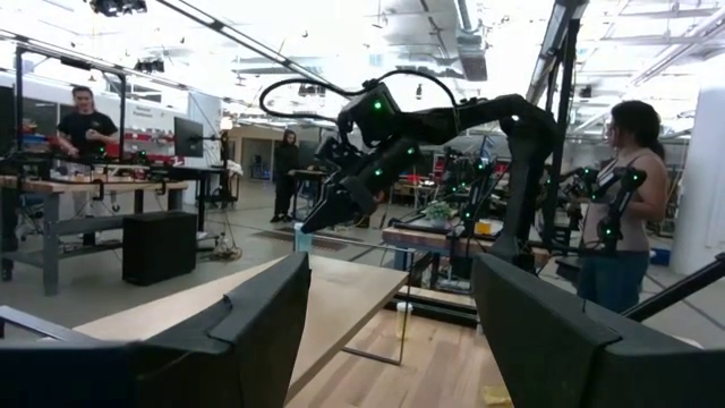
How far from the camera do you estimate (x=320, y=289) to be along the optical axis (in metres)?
0.424

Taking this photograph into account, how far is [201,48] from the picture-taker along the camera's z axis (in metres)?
4.636

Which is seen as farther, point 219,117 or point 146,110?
point 219,117

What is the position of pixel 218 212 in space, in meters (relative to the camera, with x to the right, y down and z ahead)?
(-2.034, 0.072, 5.076)

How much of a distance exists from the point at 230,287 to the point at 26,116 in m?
4.221

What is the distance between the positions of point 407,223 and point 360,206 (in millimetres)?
1520

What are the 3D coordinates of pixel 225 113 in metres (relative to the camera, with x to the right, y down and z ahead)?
(-1.836, -1.234, 4.838)

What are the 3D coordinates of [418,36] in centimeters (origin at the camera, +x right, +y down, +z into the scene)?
(62.1, -197.1, 422.9)

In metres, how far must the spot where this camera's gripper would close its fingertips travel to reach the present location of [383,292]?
0.342

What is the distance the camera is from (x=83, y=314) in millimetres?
2440

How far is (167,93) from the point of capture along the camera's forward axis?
14.893 feet

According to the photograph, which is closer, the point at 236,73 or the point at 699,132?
the point at 699,132

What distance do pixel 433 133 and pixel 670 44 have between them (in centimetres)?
478.6

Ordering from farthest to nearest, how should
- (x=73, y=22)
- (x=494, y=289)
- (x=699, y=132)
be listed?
(x=73, y=22) > (x=699, y=132) > (x=494, y=289)

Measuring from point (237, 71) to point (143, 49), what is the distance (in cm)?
115.4

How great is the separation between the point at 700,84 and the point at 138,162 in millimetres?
5744

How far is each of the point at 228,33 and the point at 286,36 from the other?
2.187 feet

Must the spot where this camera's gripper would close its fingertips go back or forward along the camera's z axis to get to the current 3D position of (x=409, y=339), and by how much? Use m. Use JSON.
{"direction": "forward", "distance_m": 0.535}

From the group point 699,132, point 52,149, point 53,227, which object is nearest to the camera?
point 53,227

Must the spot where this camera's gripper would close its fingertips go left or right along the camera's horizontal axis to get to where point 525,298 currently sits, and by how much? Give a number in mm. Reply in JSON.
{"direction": "right", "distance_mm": 25}

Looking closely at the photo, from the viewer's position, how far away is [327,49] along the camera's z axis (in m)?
4.640

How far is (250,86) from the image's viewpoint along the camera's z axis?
486.4 centimetres

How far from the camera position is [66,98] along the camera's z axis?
11.906 ft

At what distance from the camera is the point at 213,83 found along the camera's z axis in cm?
482.6

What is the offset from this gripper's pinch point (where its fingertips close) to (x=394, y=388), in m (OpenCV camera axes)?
(0.030, 0.226, 0.386)

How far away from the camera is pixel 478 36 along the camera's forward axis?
363.9cm

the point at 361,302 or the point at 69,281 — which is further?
the point at 69,281
